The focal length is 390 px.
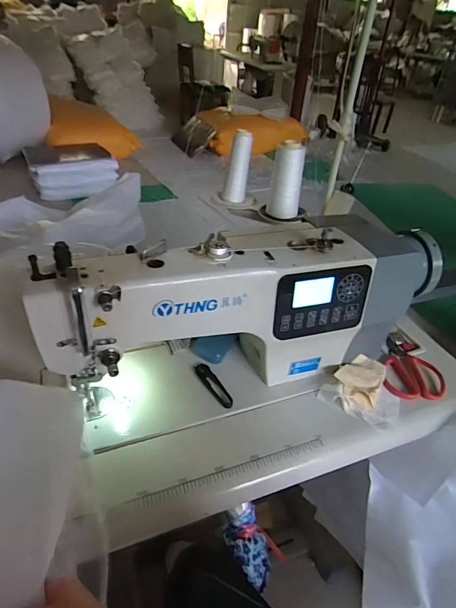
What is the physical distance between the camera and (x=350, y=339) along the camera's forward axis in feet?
2.136

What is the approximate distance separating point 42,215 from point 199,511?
2.106m

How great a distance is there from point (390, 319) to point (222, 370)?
0.985ft

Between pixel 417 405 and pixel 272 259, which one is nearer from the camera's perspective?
pixel 272 259

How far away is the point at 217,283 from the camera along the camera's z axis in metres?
0.500

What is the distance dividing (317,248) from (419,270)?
194 millimetres

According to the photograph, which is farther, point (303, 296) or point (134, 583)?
point (134, 583)

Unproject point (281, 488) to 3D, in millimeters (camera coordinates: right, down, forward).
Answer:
(73, 252, 541)

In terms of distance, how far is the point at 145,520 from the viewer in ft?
1.567

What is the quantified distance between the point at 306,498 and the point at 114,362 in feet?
2.649

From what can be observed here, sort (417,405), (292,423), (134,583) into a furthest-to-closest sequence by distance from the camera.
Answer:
(134,583) > (417,405) > (292,423)

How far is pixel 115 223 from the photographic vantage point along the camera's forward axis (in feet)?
6.120

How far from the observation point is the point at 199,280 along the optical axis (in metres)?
0.488

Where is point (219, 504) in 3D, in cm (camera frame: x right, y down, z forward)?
(-1.1, 25.9, 50.8)

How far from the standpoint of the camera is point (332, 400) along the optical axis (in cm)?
62.6

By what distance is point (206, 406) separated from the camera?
0.606 meters

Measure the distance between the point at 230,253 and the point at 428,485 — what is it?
51.5 cm

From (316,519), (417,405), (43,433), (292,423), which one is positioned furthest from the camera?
(316,519)

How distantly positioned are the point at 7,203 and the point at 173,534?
1.792 m

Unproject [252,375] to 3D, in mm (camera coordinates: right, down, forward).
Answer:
(40, 119, 658)

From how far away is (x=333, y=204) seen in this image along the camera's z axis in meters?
0.903

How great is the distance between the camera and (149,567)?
1.039 metres

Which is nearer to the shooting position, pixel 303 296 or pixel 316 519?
pixel 303 296
